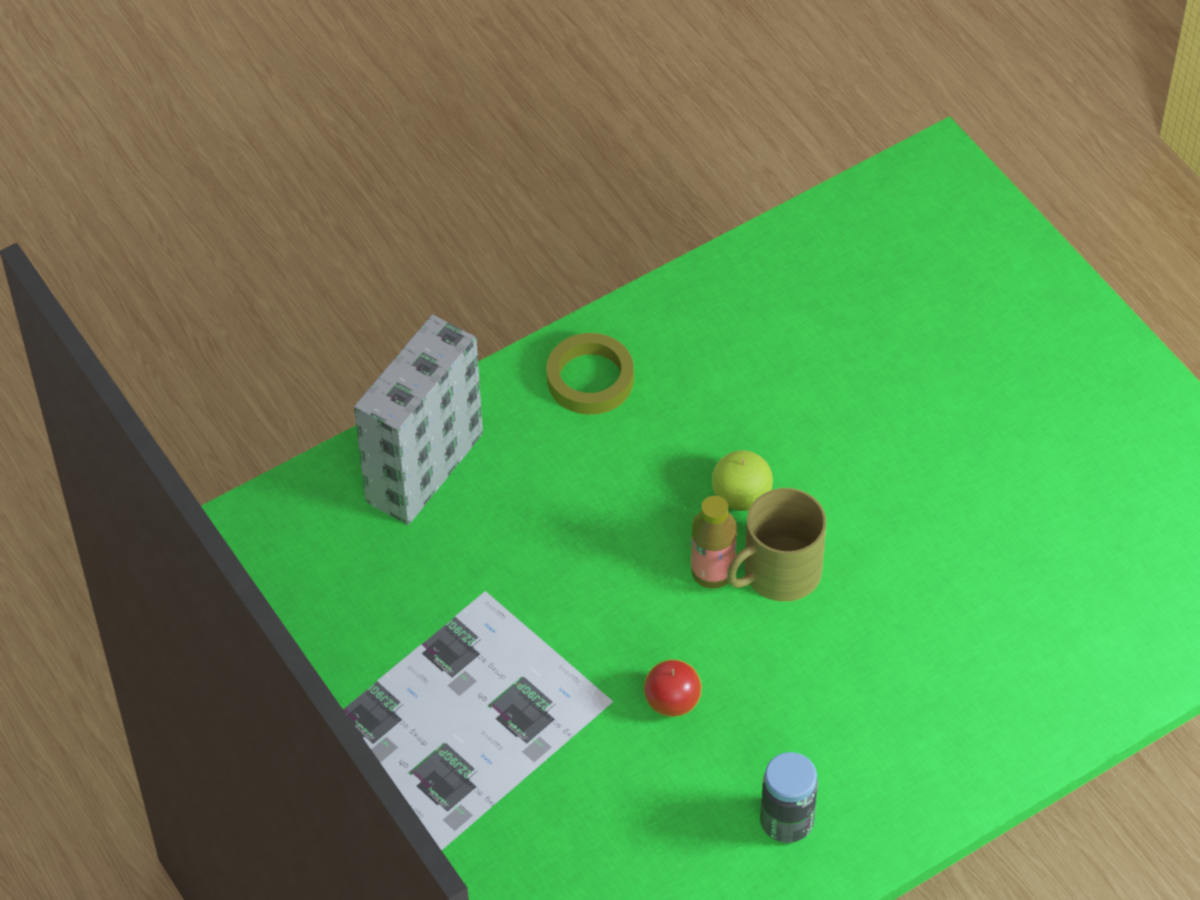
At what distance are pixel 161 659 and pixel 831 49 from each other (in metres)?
2.041

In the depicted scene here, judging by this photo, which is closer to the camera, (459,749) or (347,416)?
(459,749)

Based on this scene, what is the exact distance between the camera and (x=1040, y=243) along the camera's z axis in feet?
13.191

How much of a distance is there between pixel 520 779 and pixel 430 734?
0.118 meters

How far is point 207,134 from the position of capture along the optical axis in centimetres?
512.5

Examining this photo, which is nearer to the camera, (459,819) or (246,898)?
(459,819)

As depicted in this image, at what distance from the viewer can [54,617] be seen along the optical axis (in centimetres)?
460.6

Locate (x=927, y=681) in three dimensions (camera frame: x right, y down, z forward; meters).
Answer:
(0.373, 0.264, 3.658)

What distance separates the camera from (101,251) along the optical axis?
4.990 meters

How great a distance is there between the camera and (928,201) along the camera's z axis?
406.1cm

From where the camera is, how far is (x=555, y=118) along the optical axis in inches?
202.24

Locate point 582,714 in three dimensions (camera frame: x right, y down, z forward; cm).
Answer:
(-2.0, 30.0, 363.7)

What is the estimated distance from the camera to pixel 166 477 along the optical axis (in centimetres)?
312.4

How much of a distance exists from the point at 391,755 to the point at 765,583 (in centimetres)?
47.4

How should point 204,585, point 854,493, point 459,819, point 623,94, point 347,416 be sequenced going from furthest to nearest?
point 623,94
point 347,416
point 854,493
point 459,819
point 204,585

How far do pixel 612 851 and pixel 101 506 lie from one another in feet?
2.214

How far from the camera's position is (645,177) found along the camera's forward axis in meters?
5.065
